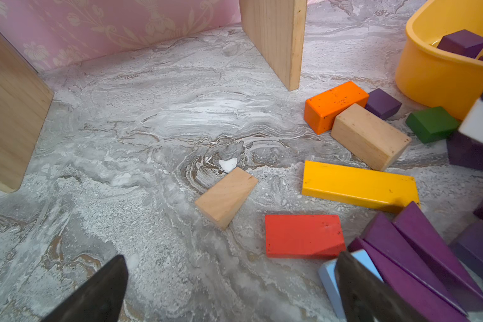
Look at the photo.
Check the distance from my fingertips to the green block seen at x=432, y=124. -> ~23.8 centimetres
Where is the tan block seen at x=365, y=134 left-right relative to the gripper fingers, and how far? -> right: 12.4 centimetres
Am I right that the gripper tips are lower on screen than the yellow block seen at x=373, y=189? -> yes
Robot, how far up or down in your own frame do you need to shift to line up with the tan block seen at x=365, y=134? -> up: 0.5 centimetres
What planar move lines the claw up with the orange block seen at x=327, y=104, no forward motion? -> right: 10.3 centimetres; up: 1.9 centimetres
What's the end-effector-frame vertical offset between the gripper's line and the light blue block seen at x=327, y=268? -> down: 4.7 centimetres
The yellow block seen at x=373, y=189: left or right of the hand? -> right
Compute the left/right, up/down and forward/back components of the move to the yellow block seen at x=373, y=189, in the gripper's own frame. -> right: 12.2 centimetres; down: 2.8 centimetres; forward: 8.3 centimetres
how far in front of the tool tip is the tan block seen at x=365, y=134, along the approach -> ~11.7 centimetres
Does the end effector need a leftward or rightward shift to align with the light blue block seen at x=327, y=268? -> right
